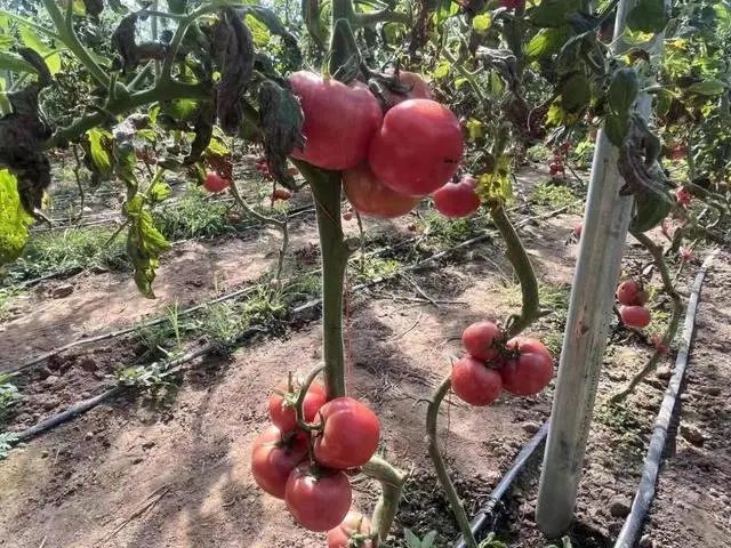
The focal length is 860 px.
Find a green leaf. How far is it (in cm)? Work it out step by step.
Pixel: (144, 244)
Edge pixels: (138, 195), (151, 298)
Size in the image = √((151 − 138)² + (298 − 195)²) = 104 px
True size ≈ 11.4 cm
Depth = focal length × true size ÷ size in the image = 860 × 11.4 ÷ 104 = 94.3 cm
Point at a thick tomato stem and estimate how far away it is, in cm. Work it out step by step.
Pixel: (330, 272)
Edge pixels: (321, 169), (337, 395)
Size in the image = √((337 − 321)² + (395 − 169)²) = 227 px
True size ≈ 20.2 cm
Depth = focal length × true size ÷ size in the image = 860 × 20.2 ÷ 227 = 76.5 cm
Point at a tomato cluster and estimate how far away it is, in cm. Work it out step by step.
Pixel: (378, 139)
Edge pixels: (289, 80), (474, 196)
Size in the image = √((474 − 289)² + (196 − 80)²) = 218 px
True size ≈ 16.9 cm
Depth = focal length × true size ÷ size in the image = 860 × 16.9 ÷ 218 = 66.7 cm
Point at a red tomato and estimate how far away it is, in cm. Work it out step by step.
Pixel: (335, 120)
Edge pixels: (318, 74), (352, 167)
Size in the image = √((352 − 318)² + (167 − 74)²) = 99 px
True size ≈ 7.5 cm
Depth = focal length × true size ÷ size in the image = 860 × 7.5 ÷ 99 = 65.2 cm
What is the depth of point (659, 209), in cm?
62.9
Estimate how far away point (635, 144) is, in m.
0.640
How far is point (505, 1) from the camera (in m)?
0.713
